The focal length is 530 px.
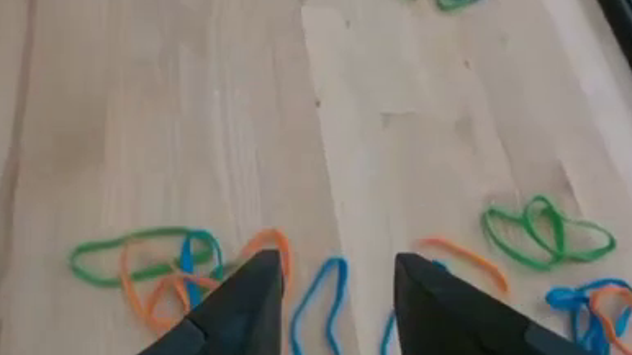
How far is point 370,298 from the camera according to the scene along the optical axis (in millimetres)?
316

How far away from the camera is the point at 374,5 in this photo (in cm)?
43.5

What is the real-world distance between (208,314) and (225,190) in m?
0.252

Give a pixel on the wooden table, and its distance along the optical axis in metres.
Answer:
(94, 116), 0.322 metres

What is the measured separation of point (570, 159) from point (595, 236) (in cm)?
6.3

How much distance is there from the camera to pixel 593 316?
347 mm

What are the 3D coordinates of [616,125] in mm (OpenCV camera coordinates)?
(245, -43, 444)

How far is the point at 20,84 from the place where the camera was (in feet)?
1.048

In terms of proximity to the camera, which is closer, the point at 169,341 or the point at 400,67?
the point at 169,341

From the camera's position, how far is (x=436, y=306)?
0.082 meters

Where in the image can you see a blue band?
[316, 326]

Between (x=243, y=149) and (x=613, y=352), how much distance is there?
0.881ft

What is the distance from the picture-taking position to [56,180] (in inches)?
11.70

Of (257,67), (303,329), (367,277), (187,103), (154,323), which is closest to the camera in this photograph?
(154,323)

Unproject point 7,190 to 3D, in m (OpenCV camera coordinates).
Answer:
(-0.173, 0.007, 0.287)

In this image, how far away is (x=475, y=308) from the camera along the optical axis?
8.1 cm

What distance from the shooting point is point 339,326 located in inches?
11.92

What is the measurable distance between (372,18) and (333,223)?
186 millimetres

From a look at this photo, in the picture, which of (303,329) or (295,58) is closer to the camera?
(303,329)
